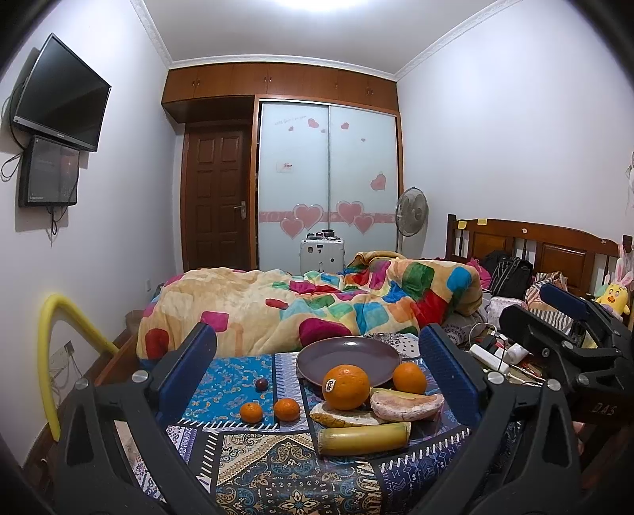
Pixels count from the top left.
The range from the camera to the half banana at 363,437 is 0.2 meters.
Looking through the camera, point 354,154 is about 2.3 meters away.
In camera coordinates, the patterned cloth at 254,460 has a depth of 0.2 meters.
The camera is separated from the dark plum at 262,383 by 0.4 meters.
